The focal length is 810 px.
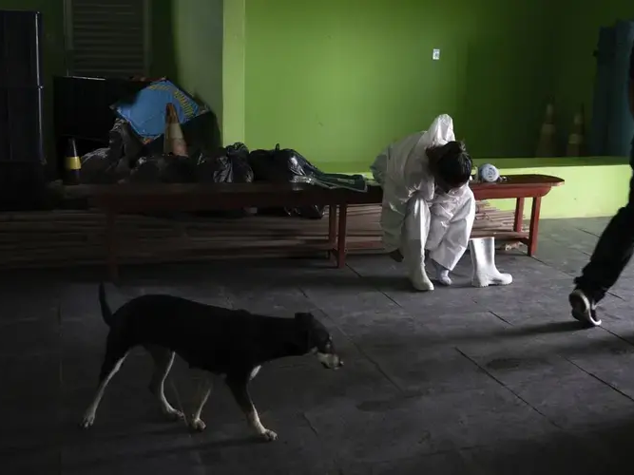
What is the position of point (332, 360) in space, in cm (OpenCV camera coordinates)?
(6, 45, 293)

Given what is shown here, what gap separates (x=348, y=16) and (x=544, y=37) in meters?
2.33

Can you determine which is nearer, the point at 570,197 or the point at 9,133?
the point at 9,133

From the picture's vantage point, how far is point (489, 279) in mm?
5340

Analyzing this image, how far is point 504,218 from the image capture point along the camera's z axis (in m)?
6.48

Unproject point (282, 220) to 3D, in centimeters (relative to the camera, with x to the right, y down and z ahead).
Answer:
(-25, -12, 595)

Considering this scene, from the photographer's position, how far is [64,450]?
10.2ft

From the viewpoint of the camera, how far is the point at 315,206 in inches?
236

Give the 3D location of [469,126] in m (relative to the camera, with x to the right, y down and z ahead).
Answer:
(1.72, -1.25, 9.07)

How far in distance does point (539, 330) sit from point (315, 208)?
2084mm

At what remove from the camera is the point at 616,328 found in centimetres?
459

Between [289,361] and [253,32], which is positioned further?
[253,32]

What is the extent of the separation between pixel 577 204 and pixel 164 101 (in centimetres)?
386

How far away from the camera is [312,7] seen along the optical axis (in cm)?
832

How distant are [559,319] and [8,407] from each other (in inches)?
120

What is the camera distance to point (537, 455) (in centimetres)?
318

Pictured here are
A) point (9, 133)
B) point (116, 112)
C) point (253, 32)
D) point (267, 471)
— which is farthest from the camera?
point (253, 32)

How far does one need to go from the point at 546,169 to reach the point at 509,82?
86.5 inches

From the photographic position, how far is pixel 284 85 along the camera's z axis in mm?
8443

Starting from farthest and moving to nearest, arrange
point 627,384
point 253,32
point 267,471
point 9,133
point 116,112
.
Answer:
point 253,32, point 116,112, point 9,133, point 627,384, point 267,471

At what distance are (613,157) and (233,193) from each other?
4.50m

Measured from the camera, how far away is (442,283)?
5340 mm

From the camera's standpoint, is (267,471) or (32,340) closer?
(267,471)
